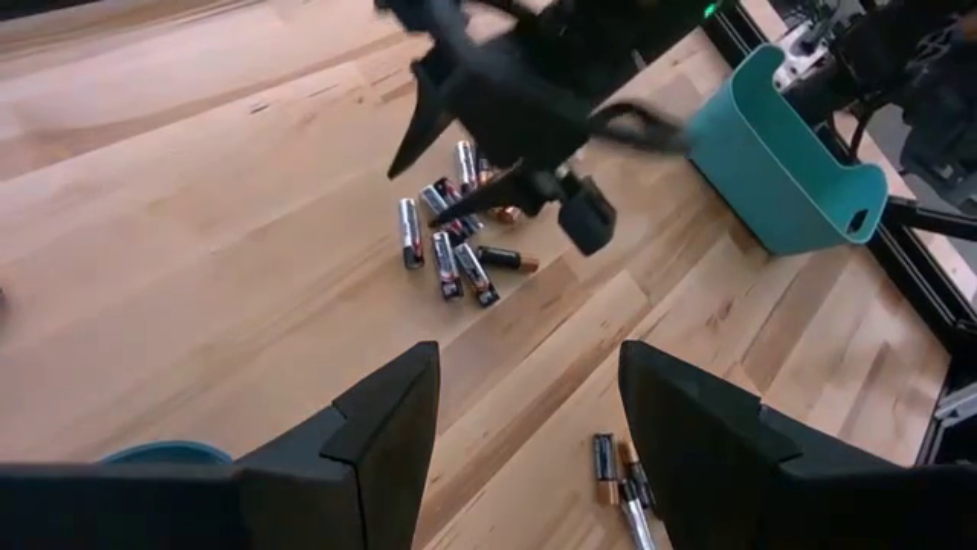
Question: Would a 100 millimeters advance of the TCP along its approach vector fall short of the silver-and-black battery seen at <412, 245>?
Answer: yes

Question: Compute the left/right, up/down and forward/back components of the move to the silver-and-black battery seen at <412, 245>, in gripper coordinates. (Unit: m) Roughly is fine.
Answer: left by 0.07 meters, down by 0.04 meters, forward by 0.24 meters

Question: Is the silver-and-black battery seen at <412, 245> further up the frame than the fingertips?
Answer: yes

